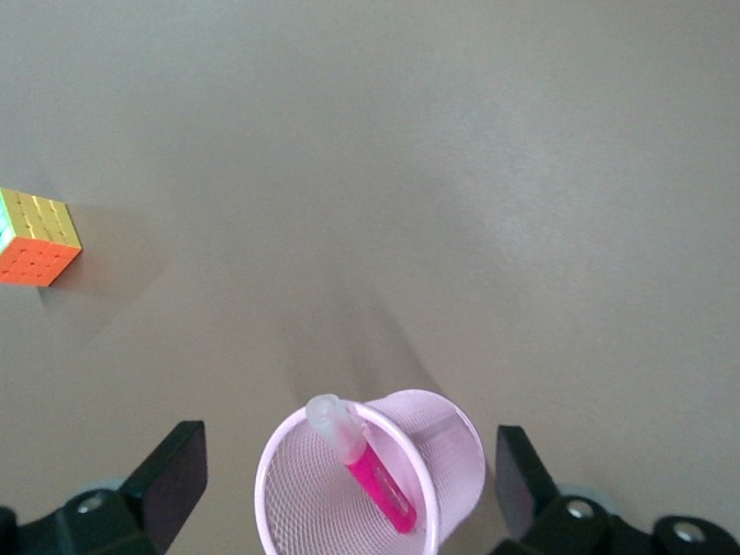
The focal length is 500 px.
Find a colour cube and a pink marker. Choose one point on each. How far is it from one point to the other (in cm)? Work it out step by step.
Colour cube: at (23, 233), depth: about 41.3 cm
Pink marker: at (329, 415), depth: about 20.8 cm
Difference across the image: about 29.5 cm
Depth difference = 41.3 - 20.8 = 20.5 cm
Distance = sqrt(difference across the image^2 + depth difference^2) = sqrt(29.5^2 + 20.5^2) = 35.9 cm
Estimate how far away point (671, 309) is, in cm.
25.0
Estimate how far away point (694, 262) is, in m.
0.248
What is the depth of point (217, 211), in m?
0.391
